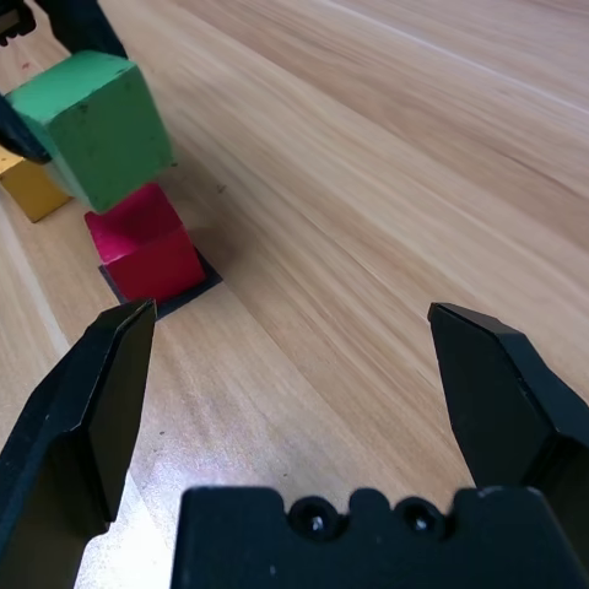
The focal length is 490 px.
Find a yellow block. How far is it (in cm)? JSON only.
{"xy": [26, 180], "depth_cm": 28.0}
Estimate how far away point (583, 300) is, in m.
0.200
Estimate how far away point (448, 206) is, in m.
0.246
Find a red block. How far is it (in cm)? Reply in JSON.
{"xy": [140, 238], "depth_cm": 21.6}
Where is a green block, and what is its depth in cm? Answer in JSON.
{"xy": [91, 111], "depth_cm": 16.2}
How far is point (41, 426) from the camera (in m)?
0.080
